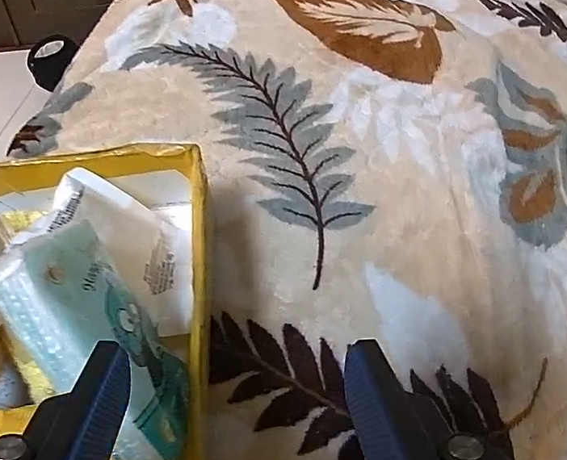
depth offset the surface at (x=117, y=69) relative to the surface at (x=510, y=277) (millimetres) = 113
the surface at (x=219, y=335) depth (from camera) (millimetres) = 222
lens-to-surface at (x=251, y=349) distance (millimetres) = 218
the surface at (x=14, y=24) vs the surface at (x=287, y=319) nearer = surface at (x=287, y=319)
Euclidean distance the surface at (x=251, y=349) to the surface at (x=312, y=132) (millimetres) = 139
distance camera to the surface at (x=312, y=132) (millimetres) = 295
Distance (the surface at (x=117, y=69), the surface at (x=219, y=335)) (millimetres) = 225
